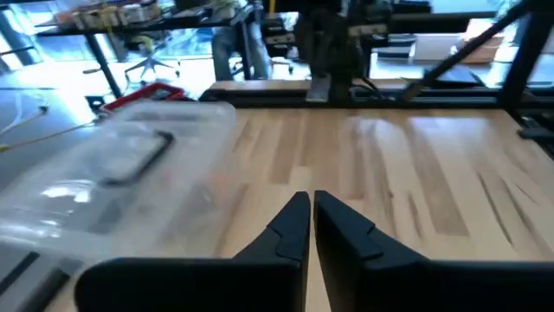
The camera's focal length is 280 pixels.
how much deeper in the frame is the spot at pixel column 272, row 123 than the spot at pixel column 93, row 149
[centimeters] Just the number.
32.0

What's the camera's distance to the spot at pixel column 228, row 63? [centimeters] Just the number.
263.3

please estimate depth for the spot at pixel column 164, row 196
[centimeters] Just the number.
27.7

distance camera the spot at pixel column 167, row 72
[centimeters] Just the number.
327.9

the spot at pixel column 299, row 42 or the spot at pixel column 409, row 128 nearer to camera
spot at pixel column 299, row 42

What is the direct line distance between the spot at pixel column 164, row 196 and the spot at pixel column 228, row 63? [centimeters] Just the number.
256.0

